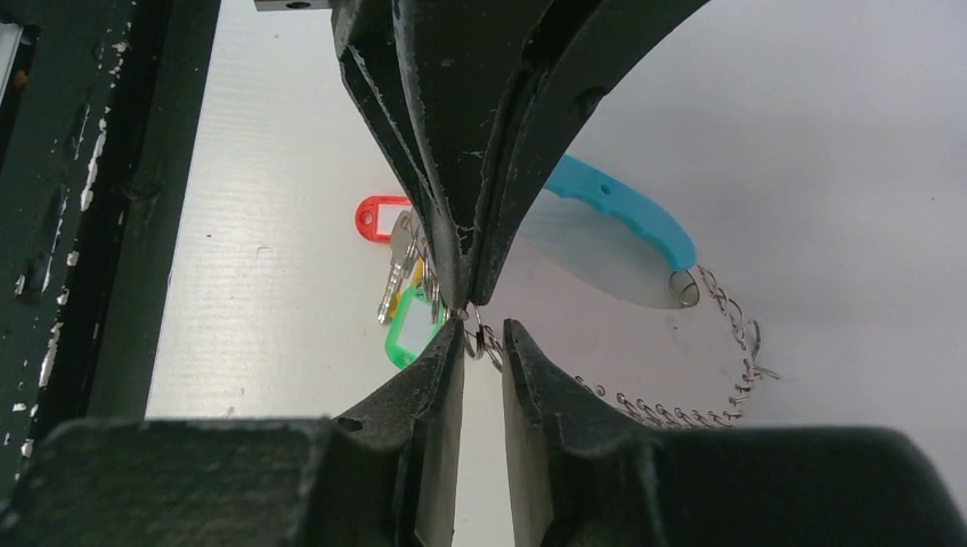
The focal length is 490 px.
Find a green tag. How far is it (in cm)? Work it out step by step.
Position in the image: (414, 329)
Endpoints: (387, 354), (428, 302)
Size in pixels = sqrt((428 - 387)**2 + (354 - 302)**2) = 66 px
Real size ~ 3.0 cm
Depth = focal length * real size / size in pixels = 490 * 3.0 / 66 = 22.3 cm
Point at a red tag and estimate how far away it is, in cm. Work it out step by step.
Position in the image: (381, 207)
Endpoints: (383, 196), (383, 242)
Size in pixels = 242 - 196 = 46 px
Real size ~ 2.3 cm
Depth = focal length * real size / size in pixels = 490 * 2.3 / 46 = 24.5 cm
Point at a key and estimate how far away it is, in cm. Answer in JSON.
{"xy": [400, 238], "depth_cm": 23.4}
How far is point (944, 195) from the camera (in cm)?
28.7
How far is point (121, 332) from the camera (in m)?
0.224
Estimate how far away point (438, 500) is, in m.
0.070
